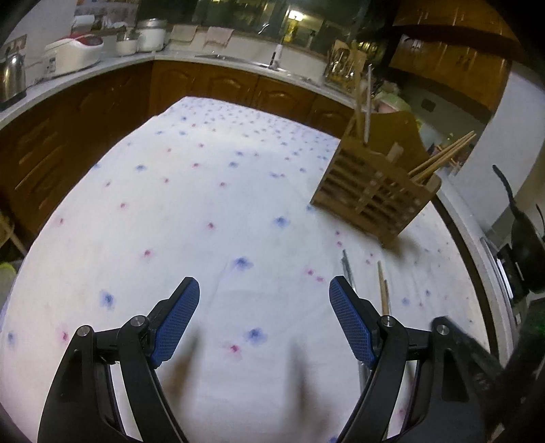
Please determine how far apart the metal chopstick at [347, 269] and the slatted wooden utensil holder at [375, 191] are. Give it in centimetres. 10.6 cm
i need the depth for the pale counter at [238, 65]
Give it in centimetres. 95.1 cm
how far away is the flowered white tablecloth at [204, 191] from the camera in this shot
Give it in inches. 9.8 in
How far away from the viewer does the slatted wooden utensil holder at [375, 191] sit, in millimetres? 242 mm
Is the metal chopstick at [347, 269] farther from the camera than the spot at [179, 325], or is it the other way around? The metal chopstick at [347, 269]
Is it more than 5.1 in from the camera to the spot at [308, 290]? Yes
